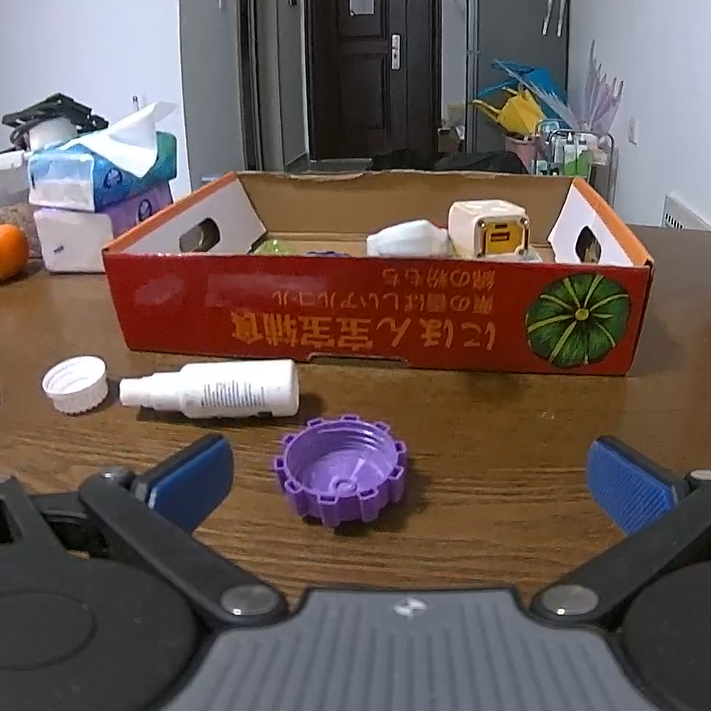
### Switching this landscape shot to portrait by rotating it 90 degrees to the left, is the white spray bottle at pixel (216, 388) below or above the purple cap at pixel (340, 470)?
A. below B. above
A

### After turning this image 90 degrees to the left, is the white spray bottle at pixel (216, 388) in the top or bottom half?
A. bottom B. top
A

